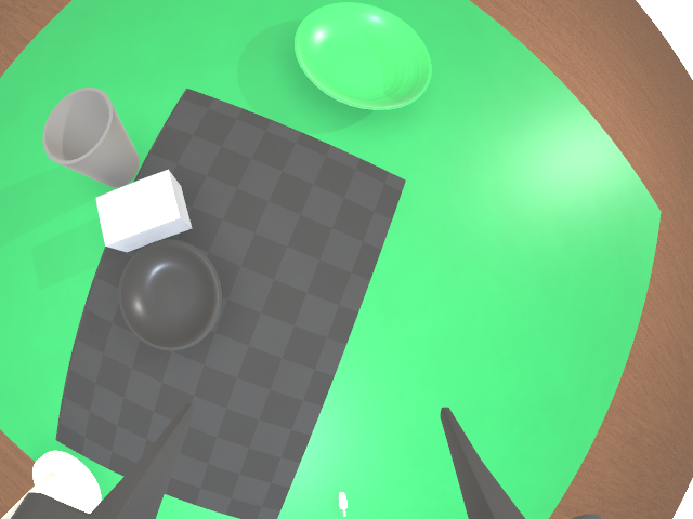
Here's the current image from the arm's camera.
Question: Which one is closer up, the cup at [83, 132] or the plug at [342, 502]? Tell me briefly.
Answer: The cup is closer to the camera.

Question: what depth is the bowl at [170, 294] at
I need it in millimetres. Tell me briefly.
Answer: 306 millimeters from the camera.

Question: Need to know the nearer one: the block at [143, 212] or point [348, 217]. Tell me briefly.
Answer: The block at [143, 212], I think.

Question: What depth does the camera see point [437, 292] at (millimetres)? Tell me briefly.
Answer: Looks like 380 millimeters.

